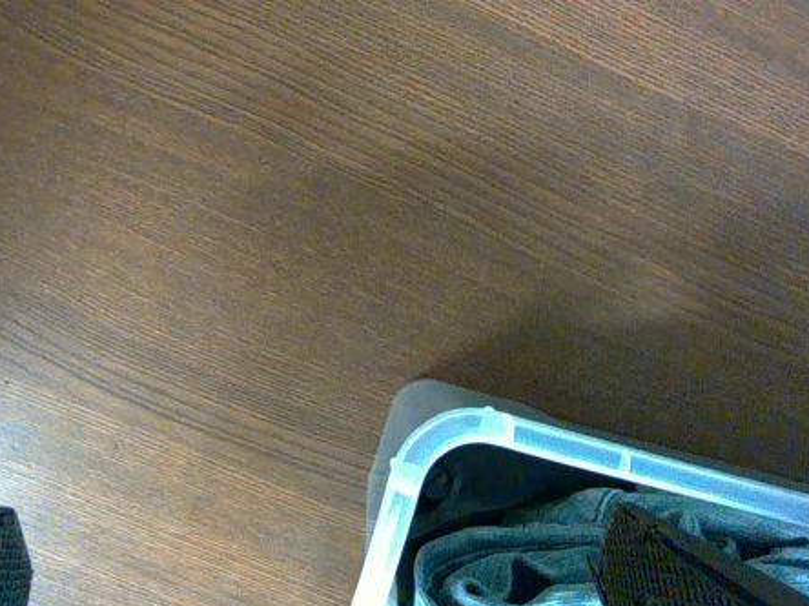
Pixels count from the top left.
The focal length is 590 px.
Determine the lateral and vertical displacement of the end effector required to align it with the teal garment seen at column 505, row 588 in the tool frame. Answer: right 6.8 cm and down 10.6 cm
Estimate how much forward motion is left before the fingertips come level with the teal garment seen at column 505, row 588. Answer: 7.9 cm
